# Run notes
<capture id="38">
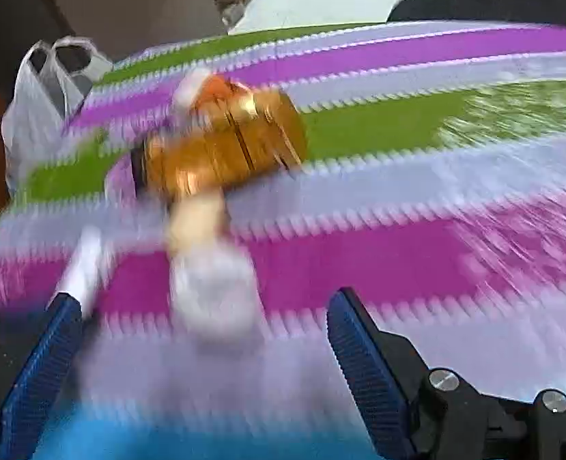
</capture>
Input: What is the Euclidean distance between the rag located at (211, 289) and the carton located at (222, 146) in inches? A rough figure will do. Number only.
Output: 4
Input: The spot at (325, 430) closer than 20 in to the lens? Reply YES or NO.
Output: YES
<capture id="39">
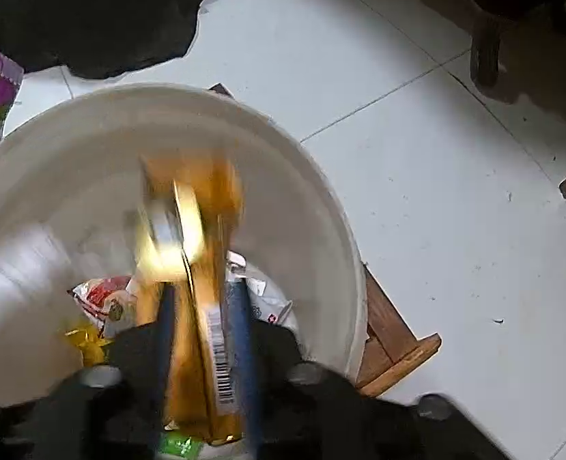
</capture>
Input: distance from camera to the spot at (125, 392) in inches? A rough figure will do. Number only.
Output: 3
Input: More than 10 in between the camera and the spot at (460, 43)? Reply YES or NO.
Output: YES
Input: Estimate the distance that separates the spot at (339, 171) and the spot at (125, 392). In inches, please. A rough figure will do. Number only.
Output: 29
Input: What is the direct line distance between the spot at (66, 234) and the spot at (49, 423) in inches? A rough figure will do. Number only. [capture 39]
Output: 11
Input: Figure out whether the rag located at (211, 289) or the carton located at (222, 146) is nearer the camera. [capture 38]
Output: rag
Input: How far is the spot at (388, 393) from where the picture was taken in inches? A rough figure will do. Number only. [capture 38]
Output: 3
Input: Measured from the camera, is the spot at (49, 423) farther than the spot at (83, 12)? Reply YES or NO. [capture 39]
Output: NO
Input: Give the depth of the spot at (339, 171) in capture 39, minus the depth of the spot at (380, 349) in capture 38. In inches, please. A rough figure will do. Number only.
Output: 27
